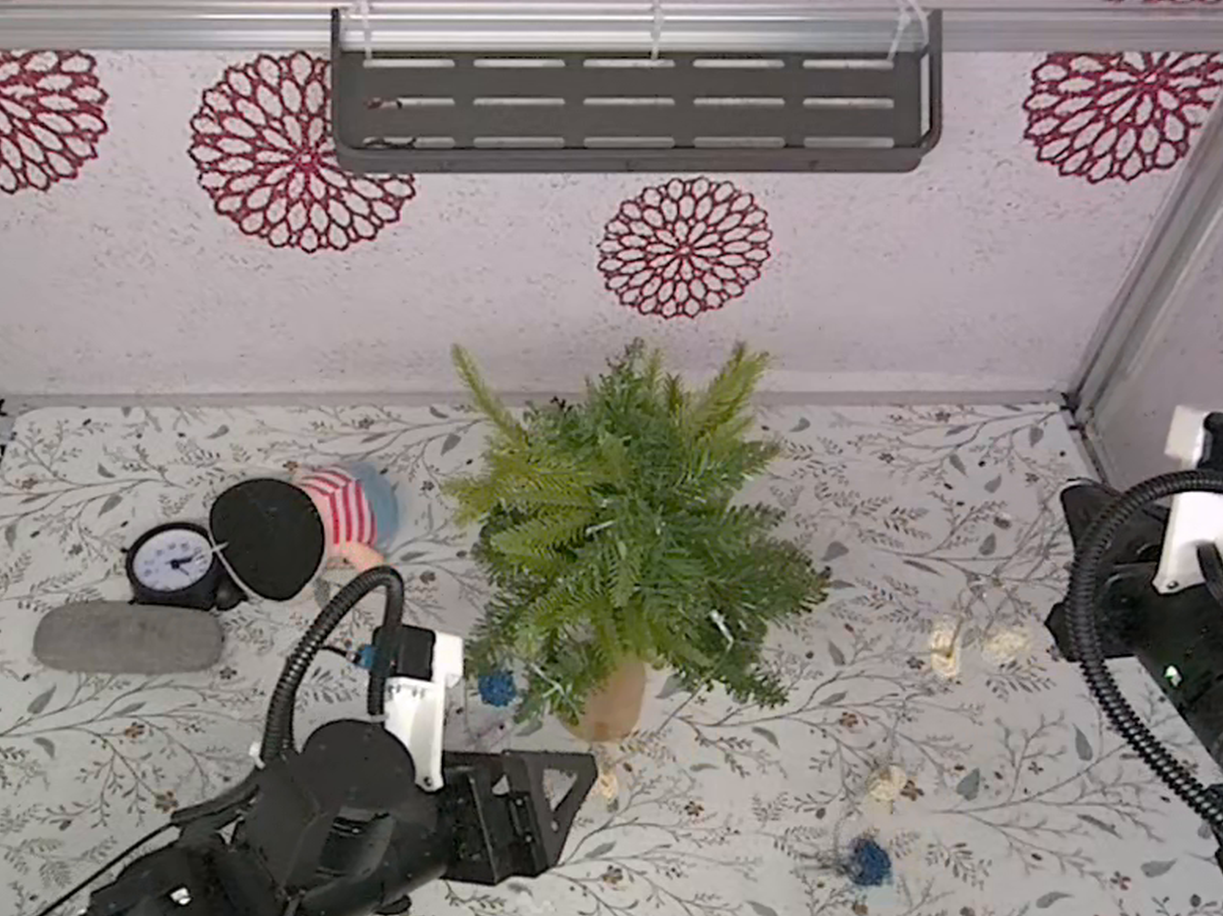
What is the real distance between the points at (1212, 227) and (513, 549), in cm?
78.8
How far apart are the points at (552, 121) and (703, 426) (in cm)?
31.1
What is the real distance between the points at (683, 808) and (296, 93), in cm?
68.8
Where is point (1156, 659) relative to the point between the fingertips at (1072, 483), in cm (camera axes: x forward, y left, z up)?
-9.3, 0.6, -8.9
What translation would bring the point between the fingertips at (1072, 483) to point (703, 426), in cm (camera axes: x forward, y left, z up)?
11.9, 19.0, 4.1
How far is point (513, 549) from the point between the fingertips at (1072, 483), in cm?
33.1
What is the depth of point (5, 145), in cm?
104.3
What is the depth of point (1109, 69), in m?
1.003
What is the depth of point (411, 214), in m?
1.107
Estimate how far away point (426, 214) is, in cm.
110.5
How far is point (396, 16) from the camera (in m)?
0.933
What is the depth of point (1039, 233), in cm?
113.2
